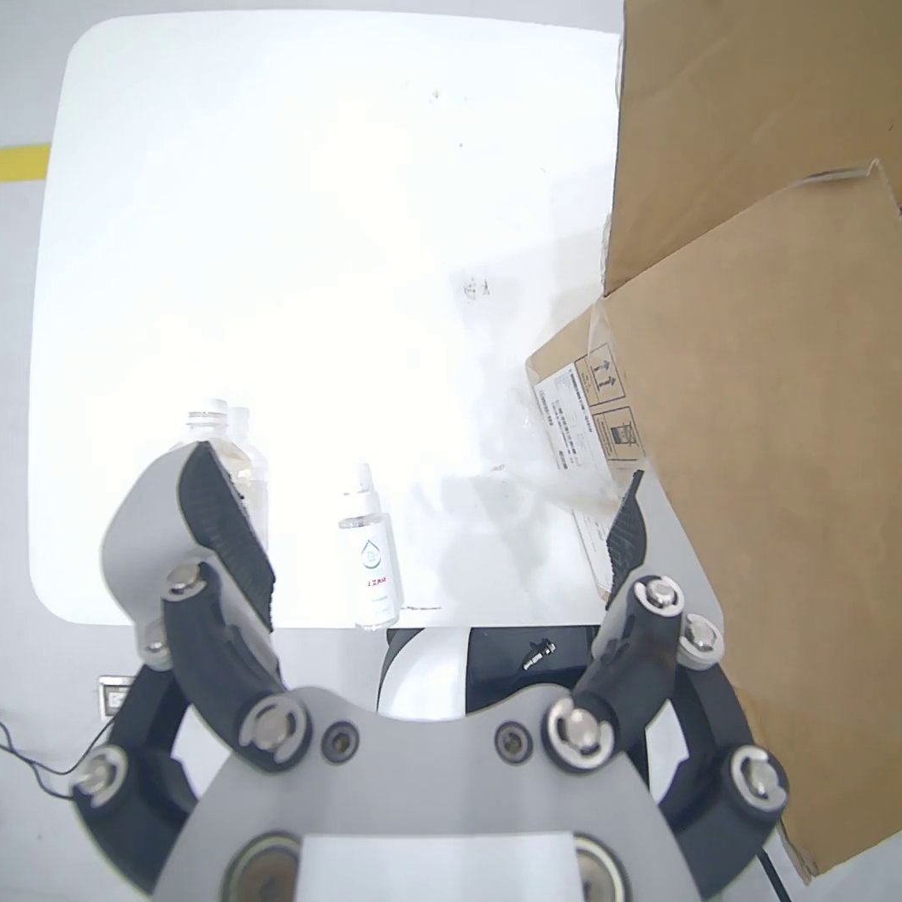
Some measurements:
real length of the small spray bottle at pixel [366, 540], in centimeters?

12.8 centimetres.

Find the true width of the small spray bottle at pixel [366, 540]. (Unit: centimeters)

4.1 centimetres.

